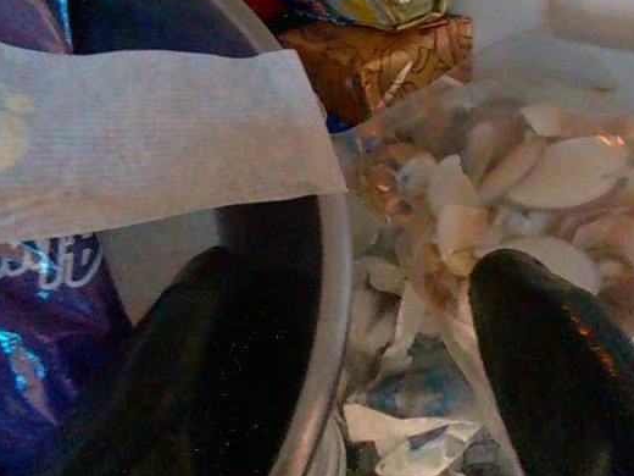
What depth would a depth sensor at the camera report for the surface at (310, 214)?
10.6 centimetres
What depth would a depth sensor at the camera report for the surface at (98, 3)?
13.3 centimetres
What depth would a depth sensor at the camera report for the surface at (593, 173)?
13.0 centimetres
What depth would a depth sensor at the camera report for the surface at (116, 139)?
8.6 centimetres
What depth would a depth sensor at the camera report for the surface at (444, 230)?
13.8 centimetres
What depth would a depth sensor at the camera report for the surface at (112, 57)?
9.0 centimetres
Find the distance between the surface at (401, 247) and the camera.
15.3 centimetres
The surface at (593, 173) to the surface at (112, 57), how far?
12.0 centimetres
